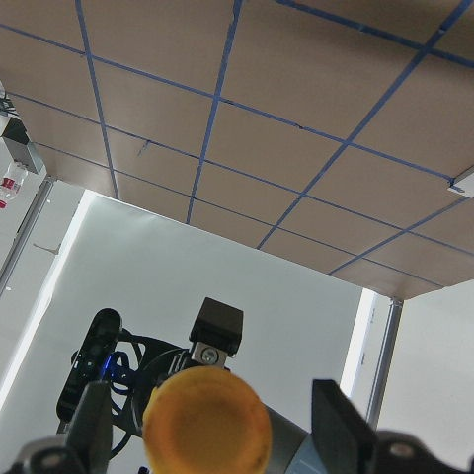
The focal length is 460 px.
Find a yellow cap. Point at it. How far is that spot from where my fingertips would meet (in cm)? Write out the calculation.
Where the fingertips would meet: pixel (209, 403), depth: about 16.0 cm
Yellow cap: pixel (205, 420), depth: about 15.1 cm
Ahead = object depth - fingertip depth = 15.1 - 16.0 = -0.9 cm
Right of the fingertips: about -0.2 cm
Down from the fingertips: about 0.2 cm
Distance = sqrt(ahead^2 + right^2 + down^2) = sqrt((-0.9)^2 + (-0.2)^2 + 0.2^2) = 0.9 cm
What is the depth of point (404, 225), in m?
0.998
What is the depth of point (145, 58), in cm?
76.1
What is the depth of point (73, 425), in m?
0.126
